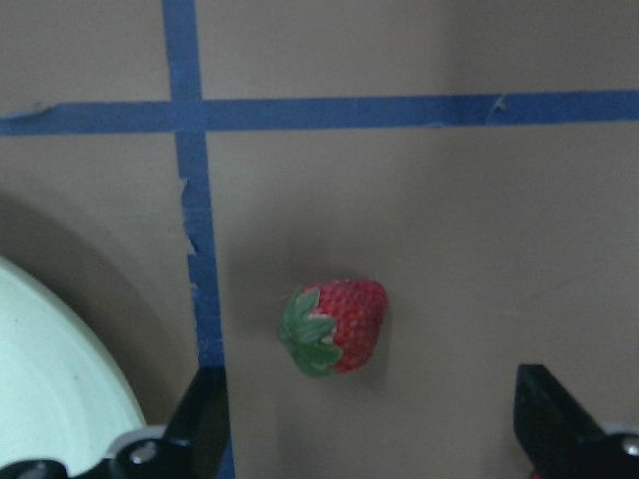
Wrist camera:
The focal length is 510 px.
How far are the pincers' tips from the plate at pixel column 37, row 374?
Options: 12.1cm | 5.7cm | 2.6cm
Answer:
12.1cm
